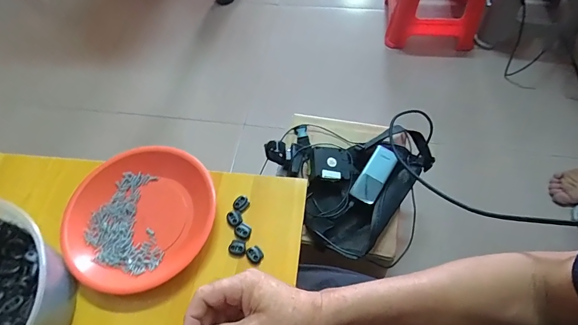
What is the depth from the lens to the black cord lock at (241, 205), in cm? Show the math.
Edge pixels: (232, 204), (249, 204)
True span across the line of sight ≈ 2.3 cm
Span in the image = 249 - 232 = 17 px
Focal length ≈ 360 px
Distance = focal length * true span / span in the image = 360 * 2.3 / 17 = 48.7 cm
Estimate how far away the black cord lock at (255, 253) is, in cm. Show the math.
Edge pixels: (250, 247), (259, 263)
True span across the line of sight ≈ 2.3 cm
Span in the image = sqrt((259 - 250)^2 + (263 - 247)^2) = 18 px
Distance = focal length * true span / span in the image = 360 * 2.3 / 18 = 46.0 cm
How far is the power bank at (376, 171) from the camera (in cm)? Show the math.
Edge pixels: (388, 149), (359, 200)
True span across the line of sight ≈ 12.1 cm
Span in the image = sqrt((388 - 359)^2 + (200 - 149)^2) = 59 px
Distance = focal length * true span / span in the image = 360 * 12.1 / 59 = 73.8 cm
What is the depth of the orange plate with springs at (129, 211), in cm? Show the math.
Edge pixels: (61, 221), (214, 220)
True span across the line of sight ≈ 19.7 cm
Span in the image = sqrt((214 - 61)^2 + (221 - 220)^2) = 153 px
Distance = focal length * true span / span in the image = 360 * 19.7 / 153 = 46.4 cm
